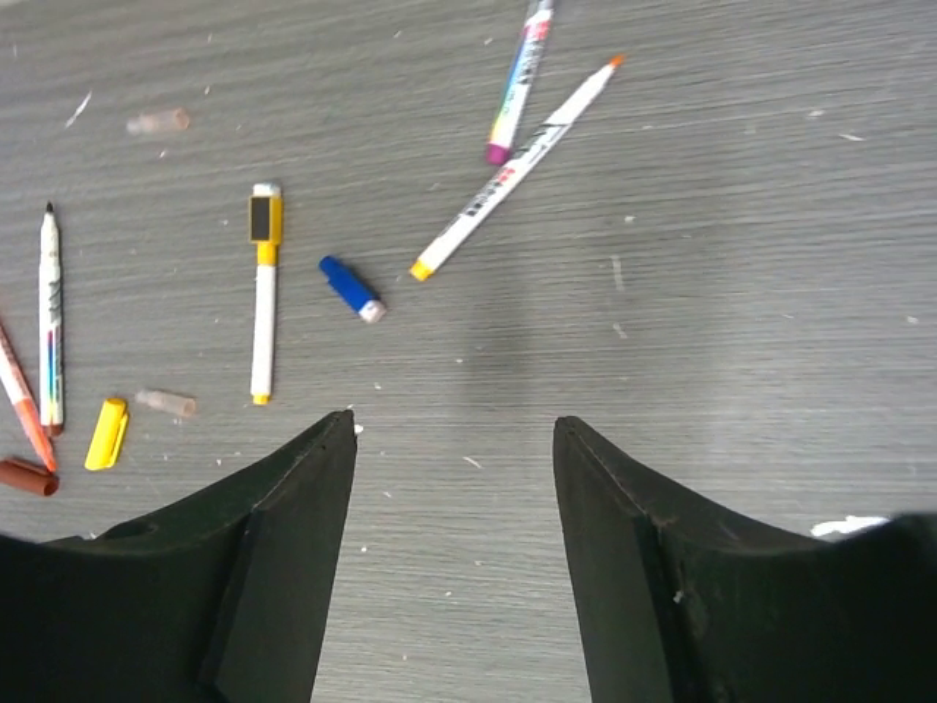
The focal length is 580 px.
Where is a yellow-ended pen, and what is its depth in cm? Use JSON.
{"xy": [265, 213], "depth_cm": 28.9}
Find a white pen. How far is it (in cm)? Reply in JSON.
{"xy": [567, 113], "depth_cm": 25.8}
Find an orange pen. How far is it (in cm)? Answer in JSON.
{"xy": [27, 403], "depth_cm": 33.7}
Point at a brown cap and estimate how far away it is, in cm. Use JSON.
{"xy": [21, 475], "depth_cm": 33.8}
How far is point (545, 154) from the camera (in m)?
0.268
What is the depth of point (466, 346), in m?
0.283
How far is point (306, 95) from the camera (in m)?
0.293
